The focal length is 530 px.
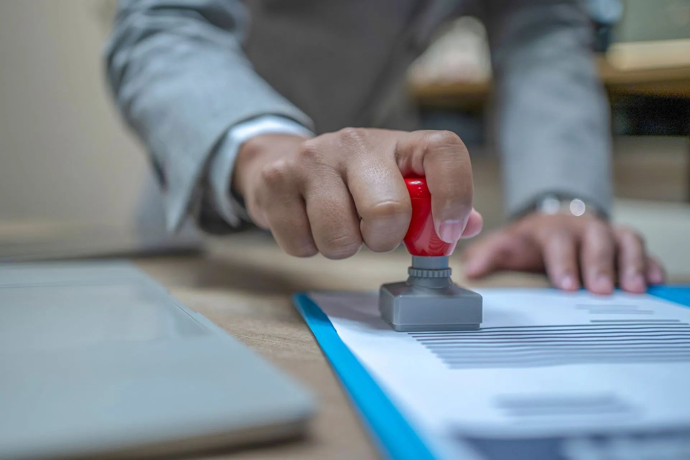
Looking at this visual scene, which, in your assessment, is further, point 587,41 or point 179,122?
point 587,41

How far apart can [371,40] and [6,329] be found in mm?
750

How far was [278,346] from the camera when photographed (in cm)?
30

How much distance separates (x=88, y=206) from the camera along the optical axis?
6.42 feet

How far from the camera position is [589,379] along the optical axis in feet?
0.81

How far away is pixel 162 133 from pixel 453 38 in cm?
128

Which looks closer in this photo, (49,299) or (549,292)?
(49,299)

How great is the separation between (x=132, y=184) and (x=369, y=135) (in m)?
1.82

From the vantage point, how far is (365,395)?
0.22m

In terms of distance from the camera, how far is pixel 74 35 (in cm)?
184

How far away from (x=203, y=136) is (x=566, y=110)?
0.53 meters

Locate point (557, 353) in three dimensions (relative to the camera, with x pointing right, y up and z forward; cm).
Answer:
(12, -7, 29)

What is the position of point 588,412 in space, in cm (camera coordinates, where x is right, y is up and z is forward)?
(10, -7, 21)

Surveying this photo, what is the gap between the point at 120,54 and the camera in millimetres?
635

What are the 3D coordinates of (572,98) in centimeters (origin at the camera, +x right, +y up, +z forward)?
(34, 20, 80)

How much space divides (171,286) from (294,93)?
51 cm

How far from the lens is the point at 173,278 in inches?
22.4

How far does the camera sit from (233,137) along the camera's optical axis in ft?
1.68

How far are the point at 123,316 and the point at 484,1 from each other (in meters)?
0.92

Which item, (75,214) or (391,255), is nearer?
(391,255)

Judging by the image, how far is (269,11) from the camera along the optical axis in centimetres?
81

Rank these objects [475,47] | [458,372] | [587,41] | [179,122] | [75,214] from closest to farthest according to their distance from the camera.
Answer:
[458,372] < [179,122] < [587,41] < [475,47] < [75,214]

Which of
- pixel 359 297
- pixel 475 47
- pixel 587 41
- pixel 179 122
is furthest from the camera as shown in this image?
pixel 475 47
